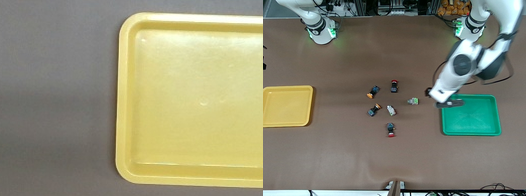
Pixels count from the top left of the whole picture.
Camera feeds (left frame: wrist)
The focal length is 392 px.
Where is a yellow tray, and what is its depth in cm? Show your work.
Position in the image: (226, 178)
Edge pixels: (226, 186), (231, 15)
Span in pixels = √((231 - 226)² + (186 - 15)²) = 171 px
Real span ≈ 26.4 cm
Distance from the camera = focal length × real span / span in pixels = 392 × 26.4 / 171 = 60.5 cm
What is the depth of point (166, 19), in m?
0.584
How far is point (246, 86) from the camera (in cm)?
61.6
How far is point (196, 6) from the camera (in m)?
0.600
